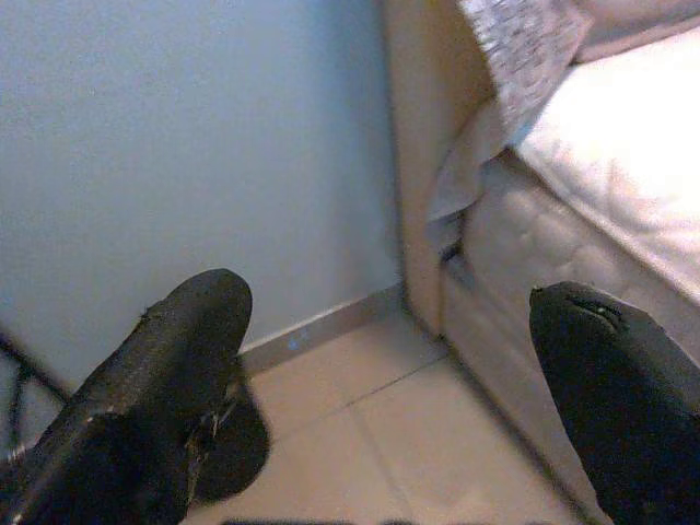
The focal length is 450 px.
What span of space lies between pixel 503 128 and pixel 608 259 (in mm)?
192

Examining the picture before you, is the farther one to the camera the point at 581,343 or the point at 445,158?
the point at 445,158

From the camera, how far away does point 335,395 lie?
0.936 m

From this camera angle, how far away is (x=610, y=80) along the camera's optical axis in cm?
59.1

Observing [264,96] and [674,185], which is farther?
[264,96]

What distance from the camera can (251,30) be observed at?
0.651 meters

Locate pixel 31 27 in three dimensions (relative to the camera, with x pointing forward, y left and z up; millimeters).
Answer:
(556, 402, 292)

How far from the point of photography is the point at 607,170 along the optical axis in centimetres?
50.1

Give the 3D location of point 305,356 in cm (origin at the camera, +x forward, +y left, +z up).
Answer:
(101.5, 10.9, -21.4)

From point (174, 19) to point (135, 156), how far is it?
8.25 inches

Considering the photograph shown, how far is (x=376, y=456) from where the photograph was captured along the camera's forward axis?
33.34 inches

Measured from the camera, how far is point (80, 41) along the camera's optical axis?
581mm

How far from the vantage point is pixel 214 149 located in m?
0.730

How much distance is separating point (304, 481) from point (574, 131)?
737 mm

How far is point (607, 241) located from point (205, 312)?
1.706 feet

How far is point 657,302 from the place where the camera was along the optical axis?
459 mm

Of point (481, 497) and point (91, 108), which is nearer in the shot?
point (91, 108)

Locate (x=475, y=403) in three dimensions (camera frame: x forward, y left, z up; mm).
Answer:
(891, -243, -282)

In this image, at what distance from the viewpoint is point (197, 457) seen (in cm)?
7.3

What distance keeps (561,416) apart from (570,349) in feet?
0.046

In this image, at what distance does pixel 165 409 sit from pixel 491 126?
559mm

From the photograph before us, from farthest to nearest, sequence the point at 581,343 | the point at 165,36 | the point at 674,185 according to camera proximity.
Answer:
the point at 165,36, the point at 674,185, the point at 581,343

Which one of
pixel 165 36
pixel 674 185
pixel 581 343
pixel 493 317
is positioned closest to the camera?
pixel 581 343
